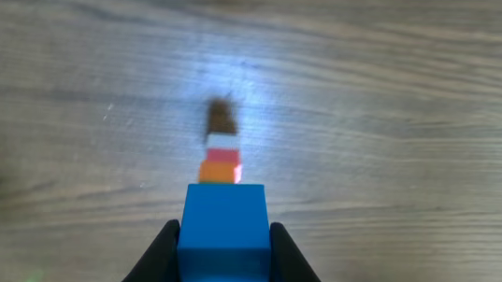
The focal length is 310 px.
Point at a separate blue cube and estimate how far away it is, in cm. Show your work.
Location: (224, 248)
Opposite edges: (179, 242), (269, 242)
Size in the image = 269 - 179 = 90 px
Real size: about 2.4 cm
Depth = focal length * real size / size in the image = 310 * 2.4 / 90 = 8.3 cm
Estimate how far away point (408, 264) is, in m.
0.34
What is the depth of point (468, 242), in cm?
32.5
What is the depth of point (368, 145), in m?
0.27
